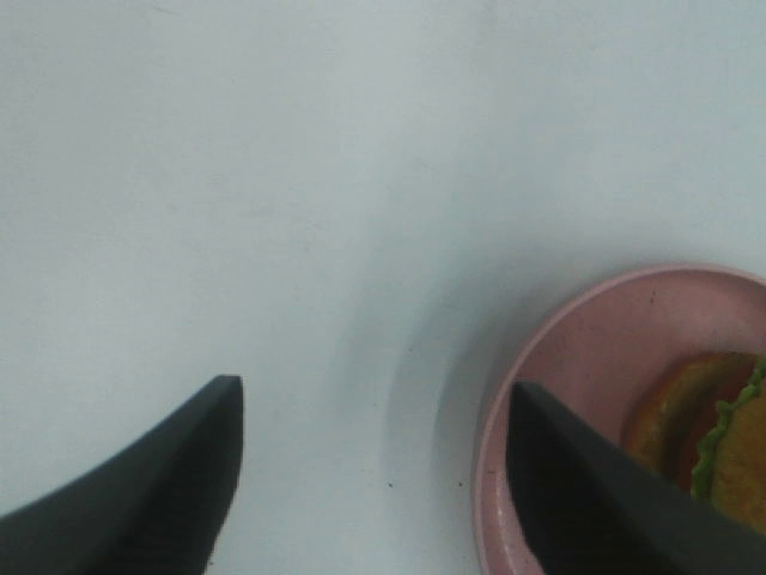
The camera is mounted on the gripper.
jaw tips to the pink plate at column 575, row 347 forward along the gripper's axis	0.123m.
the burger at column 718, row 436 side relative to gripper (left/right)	Right.
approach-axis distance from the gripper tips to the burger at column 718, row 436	0.082m.
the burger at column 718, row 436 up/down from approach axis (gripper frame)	Down 0.066m.
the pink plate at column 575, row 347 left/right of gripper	Right.
